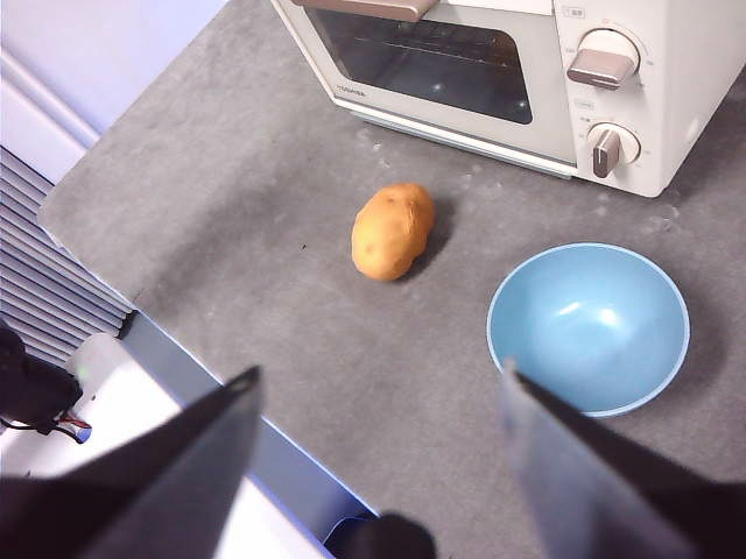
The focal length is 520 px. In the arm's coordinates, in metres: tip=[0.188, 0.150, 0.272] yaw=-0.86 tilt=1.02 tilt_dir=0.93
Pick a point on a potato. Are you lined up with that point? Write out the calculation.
Potato: at (394, 221)
Spot straight below the gripper: (513, 542)
Error right in the image ~ -0.059 m
Error up in the image ~ 0.236 m
Image right, in the arm's axes = (cos(yaw), sin(yaw)) = (cos(-0.86), sin(-0.86)) = (0.652, -0.758)
Image up, in the arm's axes = (-sin(yaw), cos(yaw)) = (0.758, 0.652)
Move = error right * image right + error up * image up = -0.059 * (0.652, -0.758) + 0.236 * (0.758, 0.652) = (0.140, 0.199) m
Target = tip + move = (0.188, 0.150) + (0.140, 0.199) = (0.328, 0.349) m
Distance to move = sqrt(0.140**2 + 0.199**2) = 0.243 m
Lined up (within 0.02 m)? 0.243 >= 0.02, so no
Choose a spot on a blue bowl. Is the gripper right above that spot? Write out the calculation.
Blue bowl: at (589, 317)
Spot straight below the gripper: (513, 542)
Error right in the image ~ 0.076 m
Error up in the image ~ 0.144 m
Image right, in the arm's axes = (cos(yaw), sin(yaw)) = (cos(-0.86), sin(-0.86)) = (0.652, -0.758)
Image up, in the arm's axes = (-sin(yaw), cos(yaw)) = (0.758, 0.652)
Move = error right * image right + error up * image up = 0.076 * (0.652, -0.758) + 0.144 * (0.758, 0.652) = (0.159, 0.036) m
Target = tip + move = (0.188, 0.150) + (0.159, 0.036) = (0.347, 0.186) m
Distance to move = sqrt(0.159**2 + 0.036**2) = 0.163 m
Lined up (within 0.02 m)? 0.163 >= 0.02, so no
